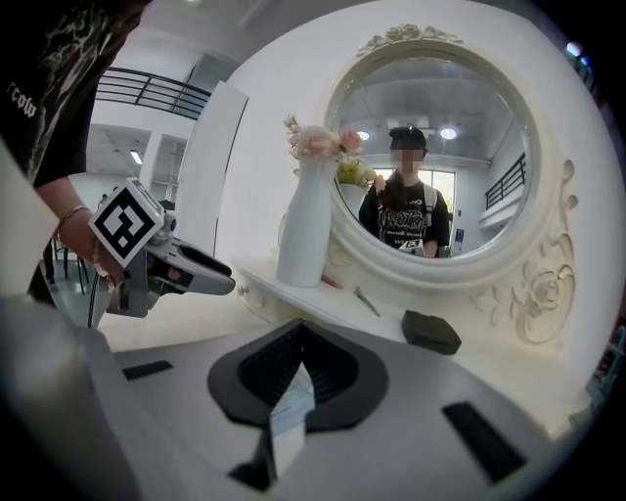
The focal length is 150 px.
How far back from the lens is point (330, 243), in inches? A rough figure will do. That's 12 in.
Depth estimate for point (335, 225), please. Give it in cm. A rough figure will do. Estimated at 29 cm.
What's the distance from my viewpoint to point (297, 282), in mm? About 253 mm from the camera.
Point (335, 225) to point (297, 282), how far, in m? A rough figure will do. Roughly 0.13 m in a straight line.
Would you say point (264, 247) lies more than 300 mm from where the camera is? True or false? True.
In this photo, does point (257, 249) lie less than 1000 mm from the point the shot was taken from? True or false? True.
